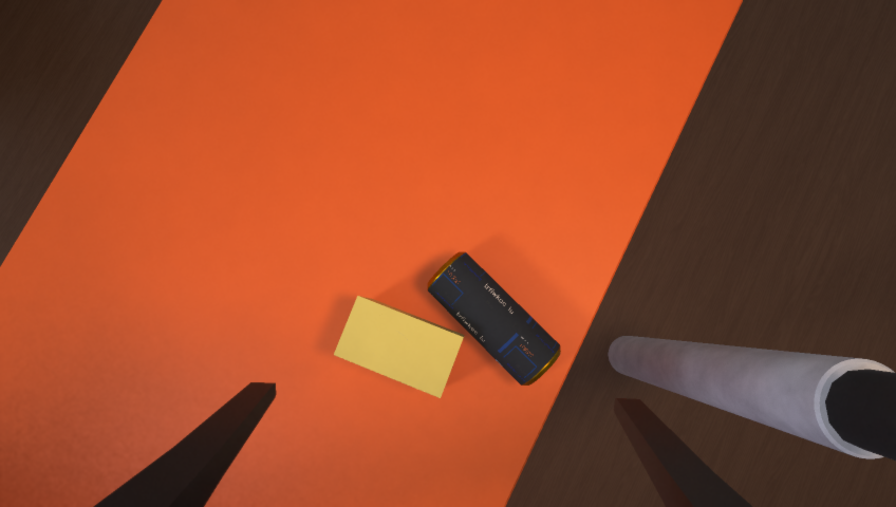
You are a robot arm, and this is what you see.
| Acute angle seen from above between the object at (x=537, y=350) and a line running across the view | 45 deg |
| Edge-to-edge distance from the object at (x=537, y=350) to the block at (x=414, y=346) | 0.5 cm |
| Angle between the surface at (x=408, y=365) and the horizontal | 0 deg |
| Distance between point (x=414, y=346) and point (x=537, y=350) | 11.0 cm |
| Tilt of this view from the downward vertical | 8 deg |
